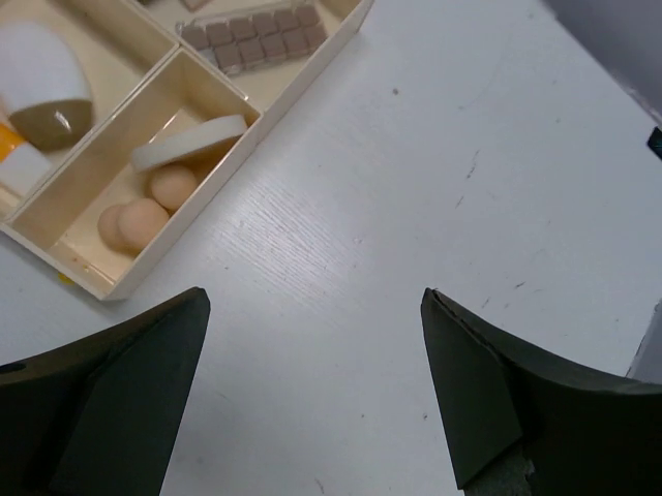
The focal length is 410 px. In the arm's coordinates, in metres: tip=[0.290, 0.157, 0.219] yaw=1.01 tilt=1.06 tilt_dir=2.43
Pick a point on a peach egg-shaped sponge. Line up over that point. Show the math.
Peach egg-shaped sponge: pixel (143, 217)
Spot straight below the gripper: (263, 307)
Offset right in the image ≈ -0.092 m
Offset up in the image ≈ 0.062 m
Image right, in the arm's axes = (cos(yaw), sin(yaw)) = (cos(1.01), sin(1.01)) = (0.532, 0.847)
Image up, in the arm's axes = (-sin(yaw), cos(yaw)) = (-0.847, 0.532)
Move = offset right × image right + offset up × image up = -0.092 × (0.532, 0.847) + 0.062 × (-0.847, 0.532) = (-0.101, -0.045) m
Target = tip + move = (0.290, 0.157) + (-0.101, -0.045) = (0.189, 0.112) m
Distance to move = √((-0.101)² + (-0.045)²) = 0.111 m
Lined up before moving (within 0.02 m)? 0.111 ≥ 0.02, so no
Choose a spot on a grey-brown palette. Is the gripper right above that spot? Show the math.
Grey-brown palette: pixel (246, 41)
Spot straight below the gripper: (263, 307)
Offset right in the image ≈ -0.025 m
Offset up in the image ≈ 0.231 m
Image right, in the arm's axes = (cos(yaw), sin(yaw)) = (cos(1.01), sin(1.01)) = (0.532, 0.847)
Image up, in the arm's axes = (-sin(yaw), cos(yaw)) = (-0.847, 0.532)
Move = offset right × image right + offset up × image up = -0.025 × (0.532, 0.847) + 0.231 × (-0.847, 0.532) = (-0.209, 0.102) m
Target = tip + move = (0.290, 0.157) + (-0.209, 0.102) = (0.081, 0.259) m
Distance to move = √((-0.209)² + 0.102²) = 0.233 m
Lined up (within 0.02 m)? 0.233 ≥ 0.02, so no
